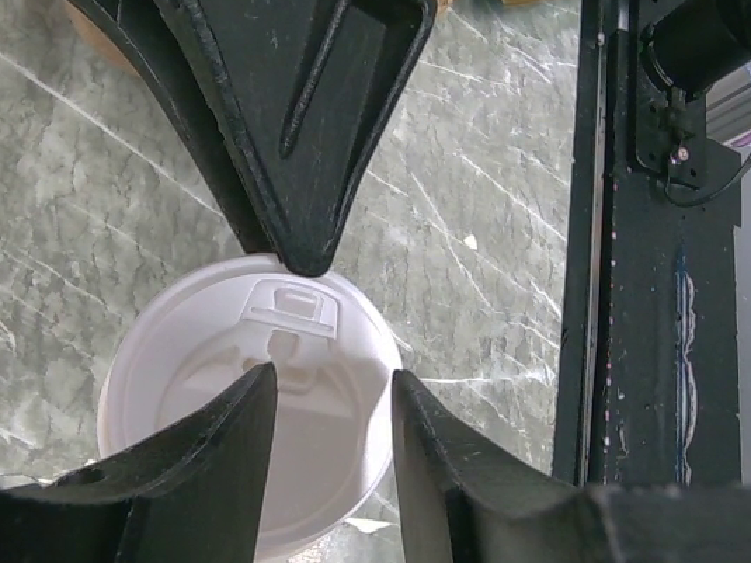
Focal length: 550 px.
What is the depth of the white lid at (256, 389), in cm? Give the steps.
Physical size ≈ 8.5 cm
Edges: (142, 313), (383, 473)
Size in pixels = sqrt((383 - 142)^2 + (473 - 313)^2) = 289 px
Distance from the camera = focal length * physical size / size in pixels = 550 * 8.5 / 289 = 16.2 cm
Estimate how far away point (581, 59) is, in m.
0.407
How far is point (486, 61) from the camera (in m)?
0.376
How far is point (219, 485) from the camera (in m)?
0.089
